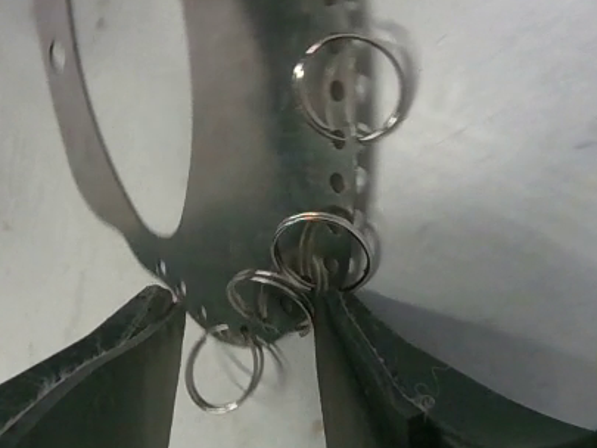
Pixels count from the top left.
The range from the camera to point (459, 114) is 0.124 metres.
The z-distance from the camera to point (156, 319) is 0.121 metres.
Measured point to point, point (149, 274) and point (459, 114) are 0.110 metres apart.
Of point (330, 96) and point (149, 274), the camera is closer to point (330, 96).
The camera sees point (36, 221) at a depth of 0.229 metres.
